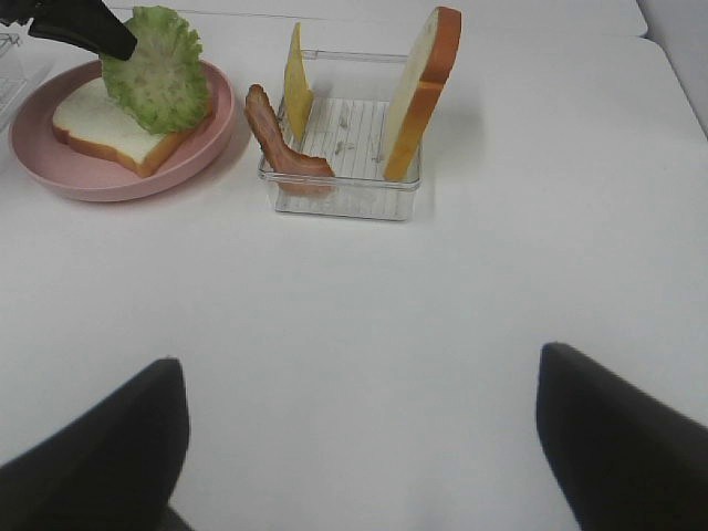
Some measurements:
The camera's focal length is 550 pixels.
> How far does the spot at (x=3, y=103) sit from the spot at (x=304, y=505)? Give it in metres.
0.525 metres
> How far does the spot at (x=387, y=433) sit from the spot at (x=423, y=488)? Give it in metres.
0.039 metres
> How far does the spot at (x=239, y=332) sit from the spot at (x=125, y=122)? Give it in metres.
0.253 metres
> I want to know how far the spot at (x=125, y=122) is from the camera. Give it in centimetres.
52.7 centimetres
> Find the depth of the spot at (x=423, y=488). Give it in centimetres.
33.8 centimetres
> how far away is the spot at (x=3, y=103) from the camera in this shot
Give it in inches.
23.3 inches
